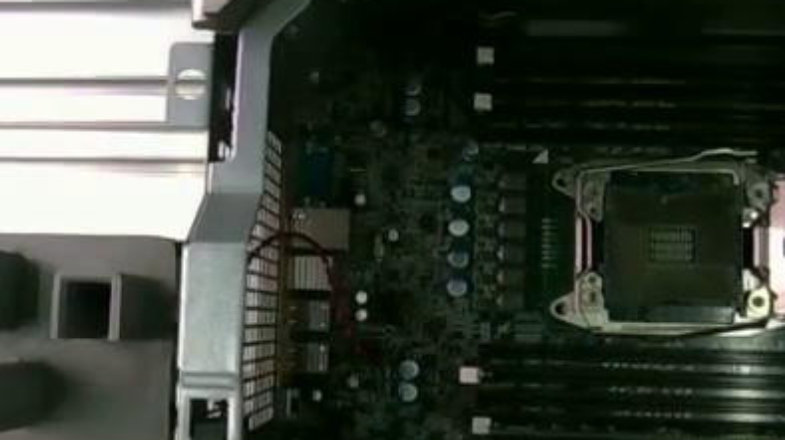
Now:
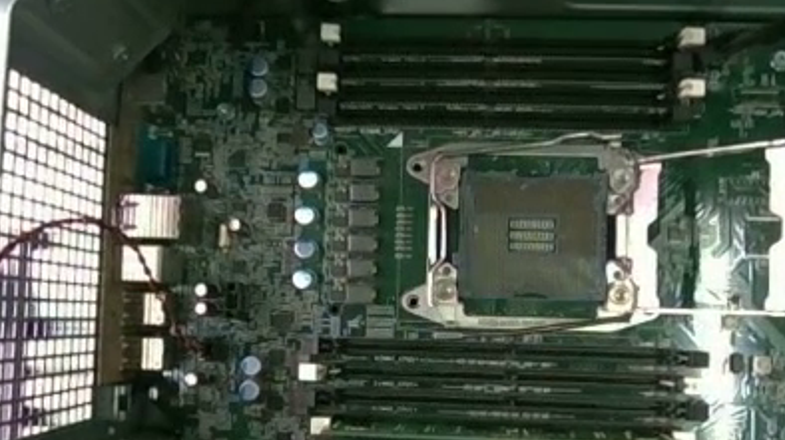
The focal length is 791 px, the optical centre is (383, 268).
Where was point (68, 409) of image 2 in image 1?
[260, 410]
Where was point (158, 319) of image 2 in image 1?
[321, 325]
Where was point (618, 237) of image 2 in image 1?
[755, 248]
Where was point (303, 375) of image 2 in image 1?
[464, 378]
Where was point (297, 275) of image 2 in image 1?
[451, 284]
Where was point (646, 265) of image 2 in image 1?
[783, 274]
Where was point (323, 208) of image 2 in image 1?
[473, 220]
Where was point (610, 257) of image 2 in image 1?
[747, 267]
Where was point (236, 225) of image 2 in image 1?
[394, 237]
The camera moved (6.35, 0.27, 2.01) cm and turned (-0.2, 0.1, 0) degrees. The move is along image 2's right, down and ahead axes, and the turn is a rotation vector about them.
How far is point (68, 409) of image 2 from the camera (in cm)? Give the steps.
Match in image 1: (260, 410)
Lens distortion: small
Corrected for the turn = (260, 410) rotated by (0.2, -0.1, 0) degrees = (259, 407)
Parallax in x = 259 - 68 = 191 px
Pixels from centre = 259 - 383 = -124 px
Depth = (focal length × move right - pixels from centre × move ahead) / parallax = (791 × 6.35 - (-124) × 2.01) / 191 = (5022.85 - (-249.24)) / 191 = 5272.09 / 191 = 27.6 cm
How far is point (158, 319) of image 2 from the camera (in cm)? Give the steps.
Match in image 1: (321, 325)
Lens distortion: small
Corrected for the turn = (321, 325) rotated by (0.2, -0.1, 0) degrees = (320, 322)
Parallax in x = 320 - 158 = 162 px
Pixels from centre = 320 - 383 = -63 px
Depth = (focal length × move right - pixels from centre × move ahead) / parallax = (791 × 6.35 - (-63) × 2.01) / 162 = (5022.85 - (-126.63)) / 162 = 5149.48 / 162 = 31.8 cm
